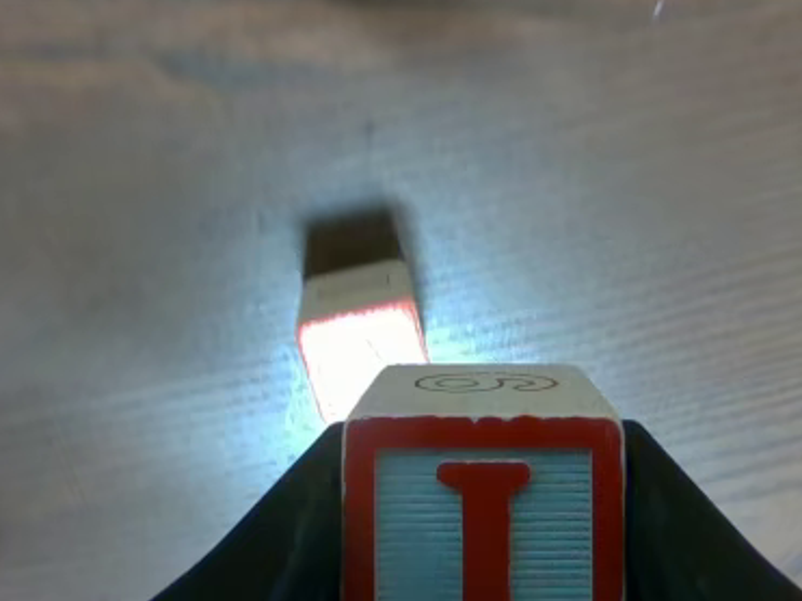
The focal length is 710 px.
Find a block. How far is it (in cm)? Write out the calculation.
Pixel: (483, 444)
Edges: (344, 484), (623, 484)
Size in the image = 623 - 344 = 279 px
Actual size ~ 2.9 cm
Distance = focal length * actual size / size in the image = 710 * 2.9 / 279 = 7.4 cm
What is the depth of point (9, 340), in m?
0.187
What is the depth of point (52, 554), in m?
0.206
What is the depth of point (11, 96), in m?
0.171
